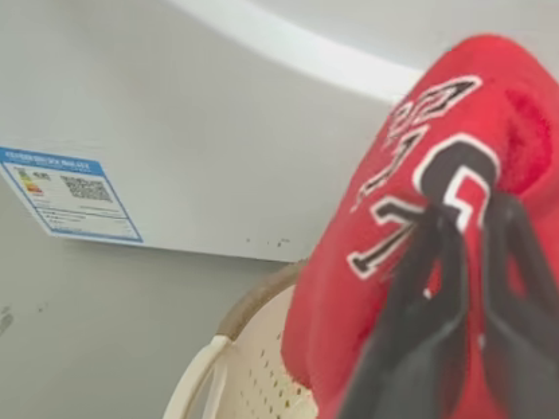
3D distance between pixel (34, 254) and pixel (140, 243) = 0.095m.
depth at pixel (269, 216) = 0.478m.
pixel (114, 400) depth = 0.530m.
